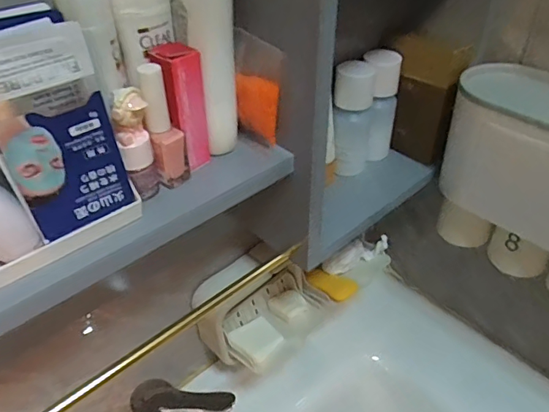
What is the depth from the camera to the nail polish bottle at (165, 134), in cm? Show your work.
Edge pixels: (146, 62), (178, 185)
Physical span parallel to the image plane ≈ 9.1 cm
Span in pixels = sqrt((178 - 146)^2 + (185 - 62)^2) = 127 px
Focal length ≈ 470 px
Depth = focal length * physical span / span in pixels = 470 * 9.1 / 127 = 33.7 cm
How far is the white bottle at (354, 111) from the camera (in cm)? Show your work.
Edge pixels: (355, 59), (346, 177)
Physical span parallel to the image plane ≈ 13.2 cm
Span in pixels = sqrt((355 - 346)^2 + (177 - 59)^2) = 118 px
Depth = focal length * physical span / span in pixels = 470 * 13.2 / 118 = 52.6 cm
